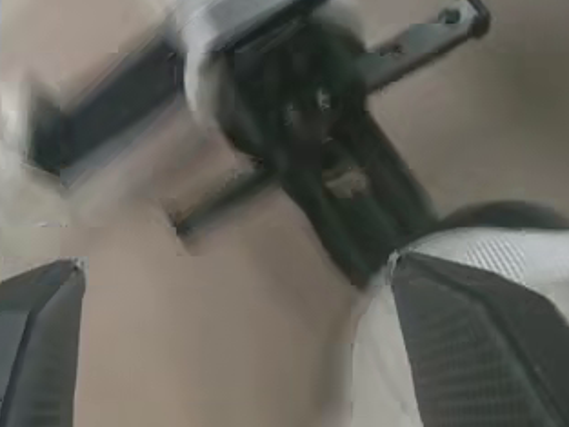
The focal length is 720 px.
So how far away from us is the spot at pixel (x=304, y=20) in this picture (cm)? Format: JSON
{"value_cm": 22.9}

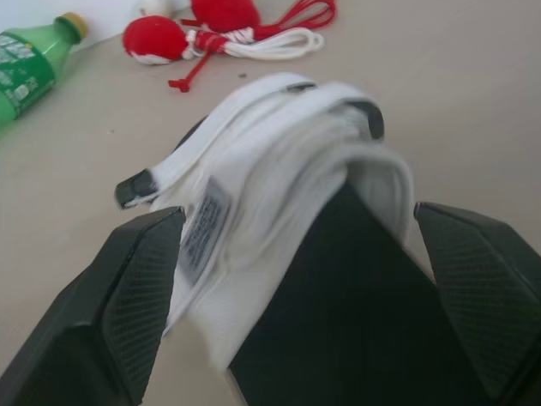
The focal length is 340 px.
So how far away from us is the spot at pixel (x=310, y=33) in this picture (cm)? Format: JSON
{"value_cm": 30.0}

